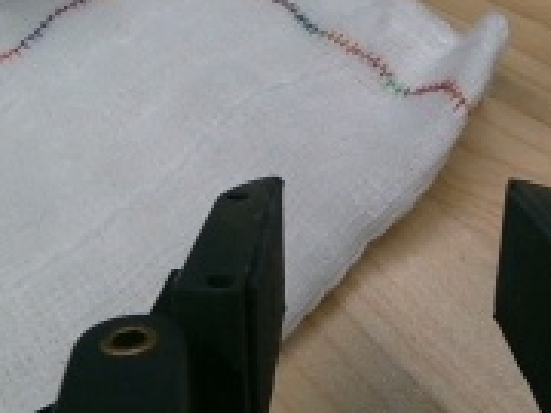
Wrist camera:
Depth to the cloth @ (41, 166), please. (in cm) Approx. 16.9 centimeters
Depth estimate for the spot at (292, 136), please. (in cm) Approx. 15.7 centimeters
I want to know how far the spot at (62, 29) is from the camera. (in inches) Approx. 7.5 inches
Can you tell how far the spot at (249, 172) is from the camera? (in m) Approx. 0.153 meters
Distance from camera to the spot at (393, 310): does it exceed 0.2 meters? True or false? False
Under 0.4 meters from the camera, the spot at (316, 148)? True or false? True
